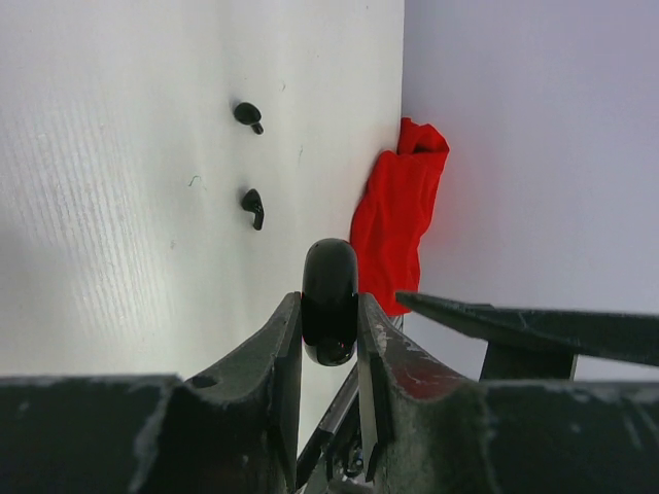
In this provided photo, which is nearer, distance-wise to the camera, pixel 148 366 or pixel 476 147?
pixel 148 366

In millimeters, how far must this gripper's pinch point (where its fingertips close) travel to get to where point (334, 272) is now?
13

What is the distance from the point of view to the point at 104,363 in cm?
18.7

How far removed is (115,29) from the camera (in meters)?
0.173

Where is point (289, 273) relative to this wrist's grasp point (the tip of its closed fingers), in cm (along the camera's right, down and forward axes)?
(-3.8, 0.5, 20.6)

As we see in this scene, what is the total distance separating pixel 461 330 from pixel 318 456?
345 mm

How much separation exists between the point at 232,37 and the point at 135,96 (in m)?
0.088

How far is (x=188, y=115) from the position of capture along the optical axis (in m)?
0.220

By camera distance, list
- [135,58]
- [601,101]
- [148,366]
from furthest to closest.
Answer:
[601,101] → [148,366] → [135,58]

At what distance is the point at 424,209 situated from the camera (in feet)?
1.860

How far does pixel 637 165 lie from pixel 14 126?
743 mm

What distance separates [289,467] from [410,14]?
74.0 centimetres

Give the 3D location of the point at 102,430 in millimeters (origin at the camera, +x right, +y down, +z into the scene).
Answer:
(-18, 15, 31)

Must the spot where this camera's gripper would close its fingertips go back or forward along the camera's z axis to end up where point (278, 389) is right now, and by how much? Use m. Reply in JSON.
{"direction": "back", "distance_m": 0.083}

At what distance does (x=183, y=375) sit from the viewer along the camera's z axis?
23.8 cm

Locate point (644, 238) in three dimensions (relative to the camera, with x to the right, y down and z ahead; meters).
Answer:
(0.490, -0.013, 0.631)

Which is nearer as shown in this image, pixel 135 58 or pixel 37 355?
pixel 37 355

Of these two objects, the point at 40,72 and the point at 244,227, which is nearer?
the point at 40,72

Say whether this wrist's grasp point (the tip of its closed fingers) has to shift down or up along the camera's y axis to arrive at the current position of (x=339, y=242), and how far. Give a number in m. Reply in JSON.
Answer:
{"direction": "up", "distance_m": 0.021}

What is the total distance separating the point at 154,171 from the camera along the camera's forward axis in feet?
0.662

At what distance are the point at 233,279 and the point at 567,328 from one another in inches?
7.90

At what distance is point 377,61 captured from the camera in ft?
1.689

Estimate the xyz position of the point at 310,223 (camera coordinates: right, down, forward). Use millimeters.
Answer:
(-24, -21, 384)

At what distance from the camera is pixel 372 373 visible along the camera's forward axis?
0.078 meters

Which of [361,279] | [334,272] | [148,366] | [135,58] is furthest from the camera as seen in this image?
[361,279]

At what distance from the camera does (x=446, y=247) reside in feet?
2.506

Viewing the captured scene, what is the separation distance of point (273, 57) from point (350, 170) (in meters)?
0.196
